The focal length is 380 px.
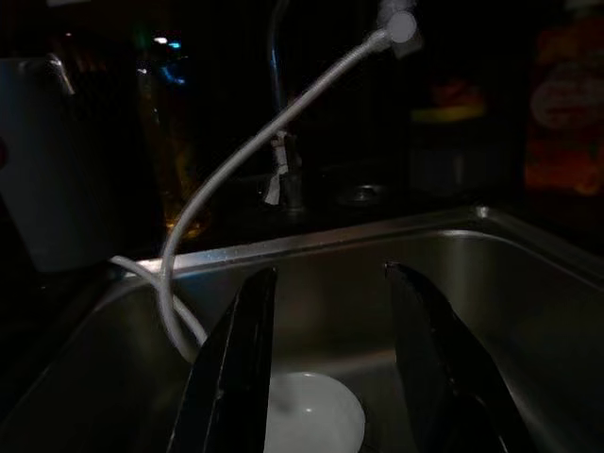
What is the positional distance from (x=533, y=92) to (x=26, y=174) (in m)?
0.595

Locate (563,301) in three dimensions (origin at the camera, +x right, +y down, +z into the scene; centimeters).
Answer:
(26.1, 8.2, 37.9)

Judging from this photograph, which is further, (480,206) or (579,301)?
(480,206)

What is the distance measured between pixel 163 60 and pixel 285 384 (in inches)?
17.10

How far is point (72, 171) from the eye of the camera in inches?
16.90

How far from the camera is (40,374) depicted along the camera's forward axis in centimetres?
32.5

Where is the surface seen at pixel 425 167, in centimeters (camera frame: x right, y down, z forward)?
(17.4, -7.4, 54.5)

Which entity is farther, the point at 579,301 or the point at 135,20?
the point at 135,20

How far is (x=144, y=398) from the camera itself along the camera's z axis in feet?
1.521

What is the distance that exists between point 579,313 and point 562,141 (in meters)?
0.213

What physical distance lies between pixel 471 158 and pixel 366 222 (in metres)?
0.171

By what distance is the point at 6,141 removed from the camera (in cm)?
39.7

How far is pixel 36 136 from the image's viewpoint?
402 mm

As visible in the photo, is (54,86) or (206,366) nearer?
(206,366)

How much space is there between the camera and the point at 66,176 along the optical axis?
1.400 ft

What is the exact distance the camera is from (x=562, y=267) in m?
0.380

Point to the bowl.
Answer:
(311, 415)

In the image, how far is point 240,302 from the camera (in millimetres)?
87
